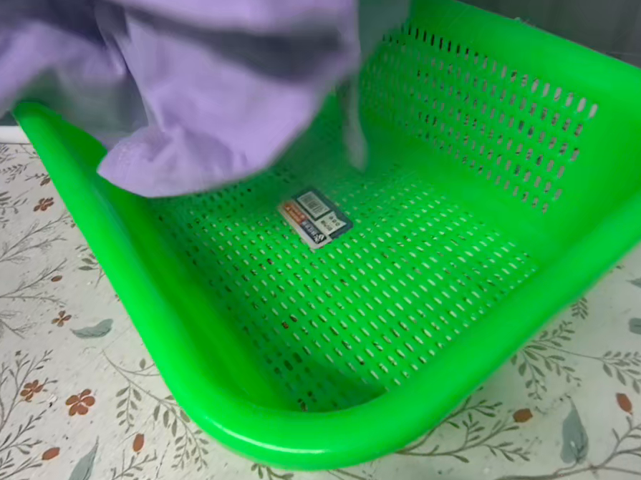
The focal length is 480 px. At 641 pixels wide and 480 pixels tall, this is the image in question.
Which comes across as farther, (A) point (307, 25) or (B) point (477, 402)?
(B) point (477, 402)

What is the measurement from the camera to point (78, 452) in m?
0.25

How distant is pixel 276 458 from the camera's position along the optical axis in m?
0.14

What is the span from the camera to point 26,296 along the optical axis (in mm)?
334

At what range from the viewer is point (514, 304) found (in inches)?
6.65

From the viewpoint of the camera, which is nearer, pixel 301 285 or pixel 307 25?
pixel 307 25

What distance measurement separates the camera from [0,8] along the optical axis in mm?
253

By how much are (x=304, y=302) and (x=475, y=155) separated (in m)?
0.15

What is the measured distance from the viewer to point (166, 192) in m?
0.23

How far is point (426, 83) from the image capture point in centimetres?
35.6

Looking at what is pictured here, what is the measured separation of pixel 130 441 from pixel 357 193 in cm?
21.9

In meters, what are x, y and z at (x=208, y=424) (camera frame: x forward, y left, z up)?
(0.152, 0.037, -0.057)

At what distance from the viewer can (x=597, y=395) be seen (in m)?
0.24

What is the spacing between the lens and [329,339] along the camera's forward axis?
0.28 m

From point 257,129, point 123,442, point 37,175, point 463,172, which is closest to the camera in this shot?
point 257,129

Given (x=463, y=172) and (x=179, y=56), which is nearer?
(x=179, y=56)

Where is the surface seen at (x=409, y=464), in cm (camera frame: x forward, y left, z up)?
(22.8, -4.3, -10.3)

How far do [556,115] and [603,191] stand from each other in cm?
5.0

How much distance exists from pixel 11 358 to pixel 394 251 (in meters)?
0.26

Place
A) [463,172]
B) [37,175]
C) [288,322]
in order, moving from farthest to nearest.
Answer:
[37,175] > [463,172] > [288,322]

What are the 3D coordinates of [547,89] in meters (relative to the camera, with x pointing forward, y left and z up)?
(0.286, -0.129, 0.079)

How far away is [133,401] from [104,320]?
67 millimetres

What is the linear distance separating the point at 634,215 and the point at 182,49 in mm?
202
